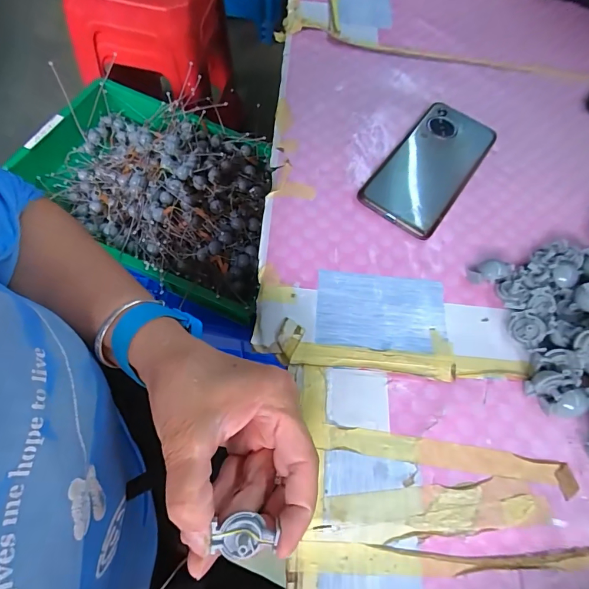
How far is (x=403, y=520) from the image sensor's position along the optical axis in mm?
250

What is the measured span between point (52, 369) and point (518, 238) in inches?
15.39

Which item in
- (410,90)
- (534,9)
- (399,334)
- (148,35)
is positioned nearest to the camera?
(399,334)

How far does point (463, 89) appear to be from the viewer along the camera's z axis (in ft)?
1.382

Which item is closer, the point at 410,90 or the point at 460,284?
the point at 460,284

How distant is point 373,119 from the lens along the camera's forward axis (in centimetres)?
39.8

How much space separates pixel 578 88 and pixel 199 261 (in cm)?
58.1

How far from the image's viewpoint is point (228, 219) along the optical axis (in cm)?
67.0

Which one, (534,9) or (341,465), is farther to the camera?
(534,9)

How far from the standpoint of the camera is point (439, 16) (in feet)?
1.534

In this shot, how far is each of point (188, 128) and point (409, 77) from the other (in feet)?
1.633

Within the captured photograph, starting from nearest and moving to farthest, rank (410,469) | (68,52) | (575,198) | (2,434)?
(2,434) < (410,469) < (575,198) < (68,52)

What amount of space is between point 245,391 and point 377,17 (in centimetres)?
50.0

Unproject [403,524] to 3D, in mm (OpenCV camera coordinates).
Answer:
(73, 154, 250)

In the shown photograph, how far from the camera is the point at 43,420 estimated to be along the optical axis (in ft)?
0.685

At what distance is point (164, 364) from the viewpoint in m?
0.229

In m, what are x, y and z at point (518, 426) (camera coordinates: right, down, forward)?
(0.168, 0.099, 0.280)

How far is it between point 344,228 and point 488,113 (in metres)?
0.226

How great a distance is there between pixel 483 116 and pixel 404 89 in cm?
9.2

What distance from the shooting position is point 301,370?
0.939ft

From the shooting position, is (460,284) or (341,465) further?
(460,284)

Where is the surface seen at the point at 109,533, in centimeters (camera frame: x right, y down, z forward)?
(-13.1, 16.9, 26.4)

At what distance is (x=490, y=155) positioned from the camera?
0.388 m
